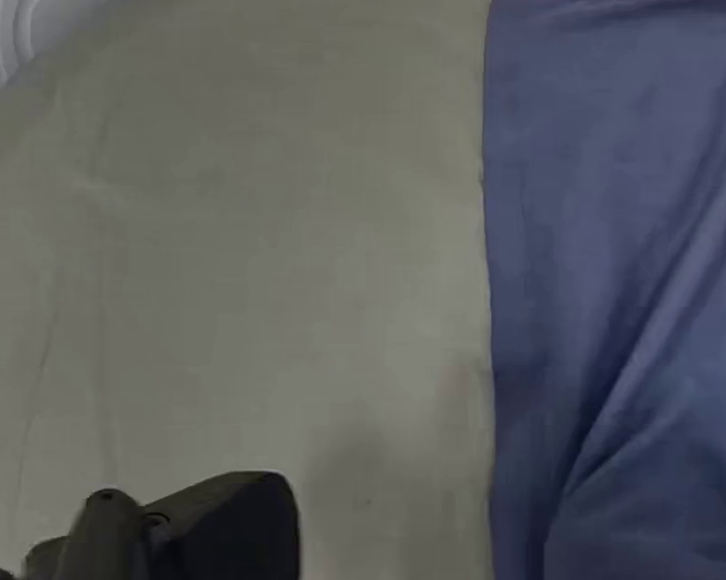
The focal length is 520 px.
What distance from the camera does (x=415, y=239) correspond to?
0.259 m

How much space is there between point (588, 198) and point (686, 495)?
0.509 feet

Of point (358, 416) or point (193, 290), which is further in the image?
point (193, 290)

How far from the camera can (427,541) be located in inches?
6.91

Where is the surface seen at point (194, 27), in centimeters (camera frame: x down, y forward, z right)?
(-29.8, 57.4, -22.4)

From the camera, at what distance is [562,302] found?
21.3cm

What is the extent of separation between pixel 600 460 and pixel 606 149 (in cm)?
17.8

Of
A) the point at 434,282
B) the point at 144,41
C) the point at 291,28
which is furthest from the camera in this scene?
the point at 144,41

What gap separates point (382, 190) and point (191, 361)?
0.135 meters

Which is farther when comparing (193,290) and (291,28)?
(291,28)

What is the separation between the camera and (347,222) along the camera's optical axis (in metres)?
0.280

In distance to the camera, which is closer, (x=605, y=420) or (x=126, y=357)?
(x=605, y=420)

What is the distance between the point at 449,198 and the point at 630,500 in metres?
0.174

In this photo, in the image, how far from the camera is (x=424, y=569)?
0.559 feet

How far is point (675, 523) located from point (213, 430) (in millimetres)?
189

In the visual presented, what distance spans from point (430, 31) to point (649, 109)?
21.0 cm

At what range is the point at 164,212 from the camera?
1.093 feet

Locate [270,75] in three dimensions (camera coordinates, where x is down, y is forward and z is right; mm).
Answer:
(-174, 420, -86)

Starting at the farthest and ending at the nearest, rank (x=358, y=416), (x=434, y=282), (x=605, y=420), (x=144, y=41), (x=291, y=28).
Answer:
(x=144, y=41) > (x=291, y=28) > (x=434, y=282) > (x=358, y=416) > (x=605, y=420)

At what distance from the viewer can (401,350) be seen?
0.733 feet

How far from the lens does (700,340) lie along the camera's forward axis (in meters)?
0.181

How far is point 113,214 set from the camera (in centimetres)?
35.2

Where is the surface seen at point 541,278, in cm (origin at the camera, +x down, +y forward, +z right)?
(-0.5, 22.4, 7.9)
